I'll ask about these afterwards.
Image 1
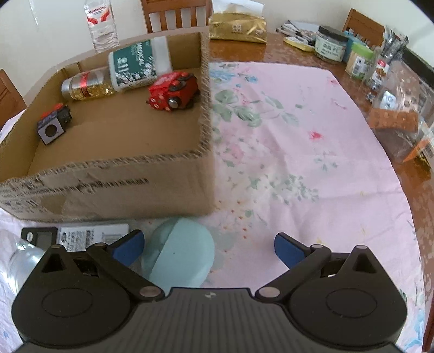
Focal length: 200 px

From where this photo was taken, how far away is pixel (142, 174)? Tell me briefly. The distance from the camera to pixel (142, 174) is 105 millimetres.
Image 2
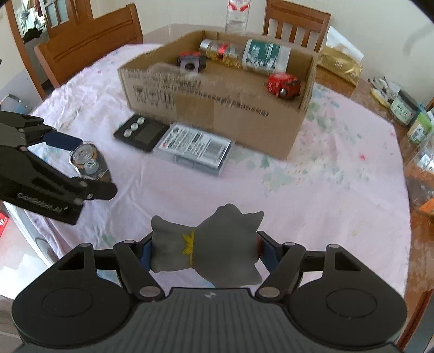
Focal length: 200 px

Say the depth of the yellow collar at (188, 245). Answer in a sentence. The picture puts the yellow collar at (188, 245) at a depth of 114 millimetres.
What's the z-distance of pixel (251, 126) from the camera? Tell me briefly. Pixel (251, 126) has a depth from the camera of 214 millimetres.
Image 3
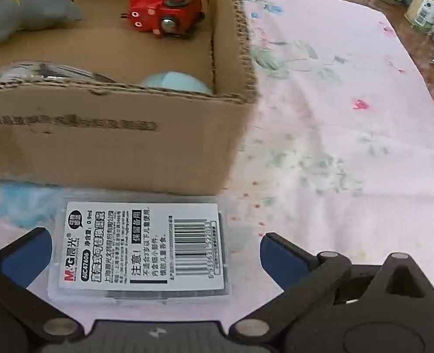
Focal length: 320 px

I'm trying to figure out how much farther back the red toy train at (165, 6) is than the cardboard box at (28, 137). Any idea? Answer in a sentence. The extra depth of the red toy train at (165, 6) over the cardboard box at (28, 137) is 72 millimetres.
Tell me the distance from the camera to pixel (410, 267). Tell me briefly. Measured from the camera, pixel (410, 267) is 82 millimetres away.
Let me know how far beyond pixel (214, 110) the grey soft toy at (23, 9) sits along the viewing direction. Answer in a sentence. From the camera, the grey soft toy at (23, 9) is more distant than pixel (214, 110) by 60 millimetres.
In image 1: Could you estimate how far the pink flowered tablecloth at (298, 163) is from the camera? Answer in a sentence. The pink flowered tablecloth at (298, 163) is at a depth of 189 millimetres.
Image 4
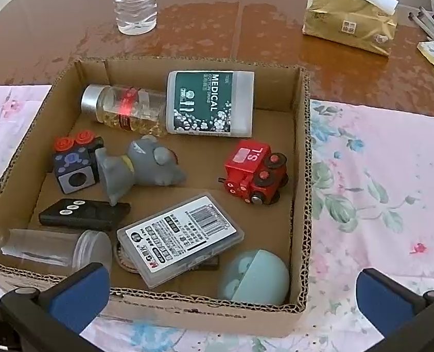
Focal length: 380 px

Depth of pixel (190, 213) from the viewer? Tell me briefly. Pixel (190, 213) has a depth from the camera of 311 millimetres.
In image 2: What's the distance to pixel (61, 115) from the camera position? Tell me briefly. Pixel (61, 115) sits 288 millimetres from the camera.
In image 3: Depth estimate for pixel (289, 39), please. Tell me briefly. The camera sees pixel (289, 39) at a depth of 270 millimetres.
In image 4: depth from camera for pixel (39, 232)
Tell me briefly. Looking through the camera, pixel (39, 232) is about 275 millimetres away.
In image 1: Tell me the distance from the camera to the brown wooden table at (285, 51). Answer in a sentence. The camera is separated from the brown wooden table at (285, 51) by 341 millimetres.
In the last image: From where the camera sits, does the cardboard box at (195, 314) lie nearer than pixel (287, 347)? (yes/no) Yes
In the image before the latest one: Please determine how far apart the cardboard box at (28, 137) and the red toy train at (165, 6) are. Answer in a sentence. The 3D distance between the cardboard box at (28, 137) and the red toy train at (165, 6) comes to 129 millimetres.
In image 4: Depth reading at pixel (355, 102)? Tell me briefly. Pixel (355, 102) has a depth from the camera of 439 millimetres.
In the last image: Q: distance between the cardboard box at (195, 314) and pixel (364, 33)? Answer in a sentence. distance from the cardboard box at (195, 314) to pixel (364, 33) is roughly 434 millimetres
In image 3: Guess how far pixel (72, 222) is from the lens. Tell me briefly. The z-distance from the camera to pixel (72, 222) is 147 millimetres.
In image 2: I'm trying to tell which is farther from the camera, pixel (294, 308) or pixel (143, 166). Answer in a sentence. Between pixel (143, 166) and pixel (294, 308), the one that lies farther from the camera is pixel (143, 166).
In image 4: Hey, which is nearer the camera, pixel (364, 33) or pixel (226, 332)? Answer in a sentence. Of pixel (364, 33) and pixel (226, 332), the camera is closer to pixel (226, 332).
